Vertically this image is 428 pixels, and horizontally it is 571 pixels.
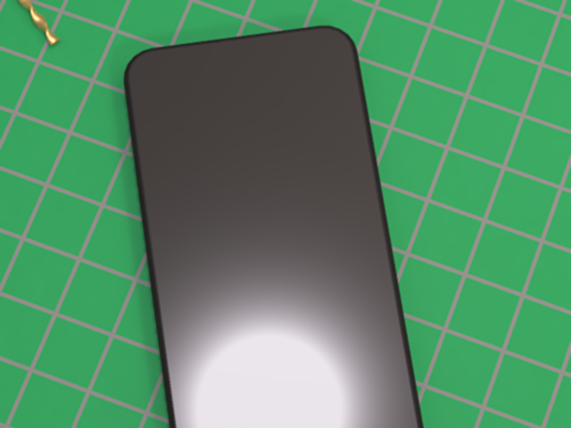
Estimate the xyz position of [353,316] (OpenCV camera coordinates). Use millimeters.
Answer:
(20, 30, 570)

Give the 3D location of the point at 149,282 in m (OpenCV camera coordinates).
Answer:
(-0.041, 0.020, 0.581)

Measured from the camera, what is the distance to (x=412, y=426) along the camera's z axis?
0.559 meters

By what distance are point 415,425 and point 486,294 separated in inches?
1.90

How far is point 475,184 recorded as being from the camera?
0.592 meters

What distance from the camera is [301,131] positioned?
0.588 metres

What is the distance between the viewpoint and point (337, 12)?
24.02 inches

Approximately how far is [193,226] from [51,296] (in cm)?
4.7

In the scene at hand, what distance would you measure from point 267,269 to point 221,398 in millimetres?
41

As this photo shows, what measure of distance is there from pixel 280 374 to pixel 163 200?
64mm

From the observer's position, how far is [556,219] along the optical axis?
589 mm

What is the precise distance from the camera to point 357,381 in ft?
1.848

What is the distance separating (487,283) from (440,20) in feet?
0.284

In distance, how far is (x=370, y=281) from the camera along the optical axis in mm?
573

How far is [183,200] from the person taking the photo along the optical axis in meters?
0.581

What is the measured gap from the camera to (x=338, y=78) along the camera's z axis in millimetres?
594

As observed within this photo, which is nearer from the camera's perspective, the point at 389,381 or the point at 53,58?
the point at 389,381

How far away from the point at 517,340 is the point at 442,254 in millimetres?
34

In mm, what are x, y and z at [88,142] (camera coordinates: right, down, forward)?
(-60, -22, 595)

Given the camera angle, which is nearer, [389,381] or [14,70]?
[389,381]
